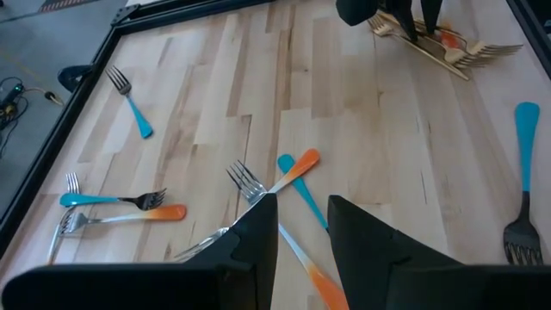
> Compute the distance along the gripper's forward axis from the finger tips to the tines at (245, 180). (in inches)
9.0 in more.
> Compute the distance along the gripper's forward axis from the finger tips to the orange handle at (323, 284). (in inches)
4.6 in more.
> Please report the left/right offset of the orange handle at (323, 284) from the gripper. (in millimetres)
It comes to 34 mm to the right.
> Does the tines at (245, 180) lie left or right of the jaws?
Pretty sure it's left.
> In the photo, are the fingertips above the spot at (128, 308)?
Yes.
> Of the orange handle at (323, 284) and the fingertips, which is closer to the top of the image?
The fingertips are nearer the top of the image than the orange handle at (323, 284).
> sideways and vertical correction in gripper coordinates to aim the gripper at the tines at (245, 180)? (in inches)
It's 2.0 in to the left and 3.7 in down in the gripper's frame.
